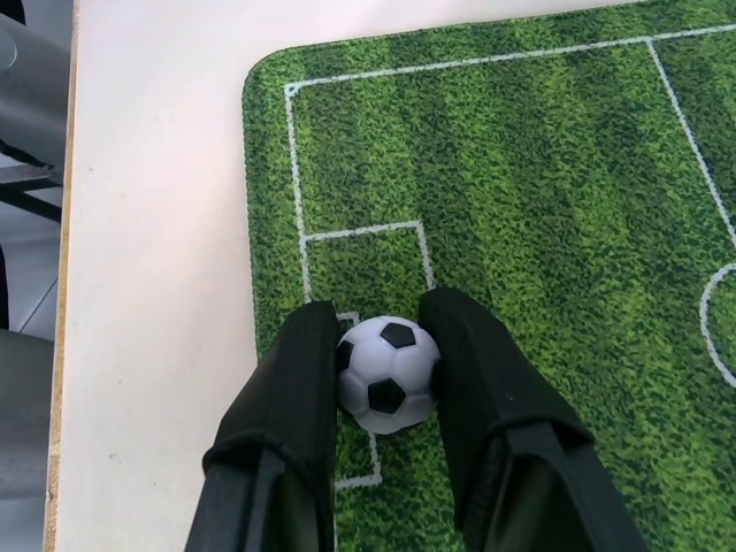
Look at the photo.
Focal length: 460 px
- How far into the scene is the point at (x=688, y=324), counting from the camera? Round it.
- 11 centimeters
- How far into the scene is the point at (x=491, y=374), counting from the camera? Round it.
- 7 centimeters
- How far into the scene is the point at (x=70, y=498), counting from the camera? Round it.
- 10 centimeters
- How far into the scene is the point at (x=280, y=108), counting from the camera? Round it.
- 13 centimeters
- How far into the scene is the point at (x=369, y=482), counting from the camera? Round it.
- 10 centimeters
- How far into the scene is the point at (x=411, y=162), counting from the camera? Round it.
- 12 centimeters
